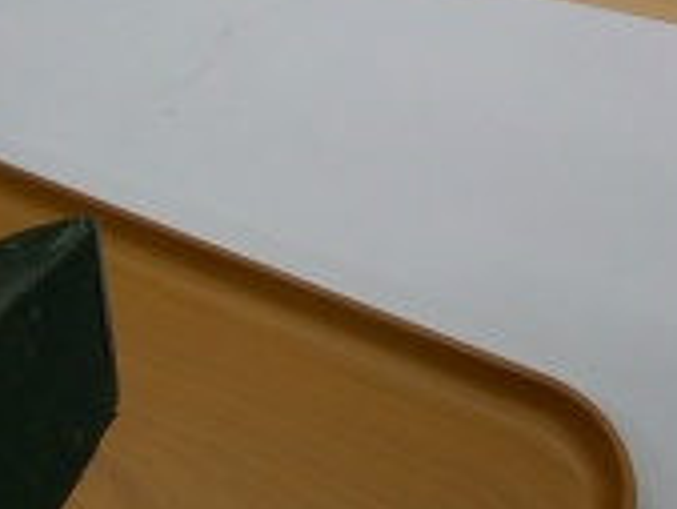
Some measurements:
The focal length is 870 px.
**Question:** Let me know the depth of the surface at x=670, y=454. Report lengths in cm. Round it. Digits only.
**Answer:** 23

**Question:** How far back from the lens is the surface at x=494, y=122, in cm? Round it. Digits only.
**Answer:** 34

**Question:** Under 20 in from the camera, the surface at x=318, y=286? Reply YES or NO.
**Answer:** YES

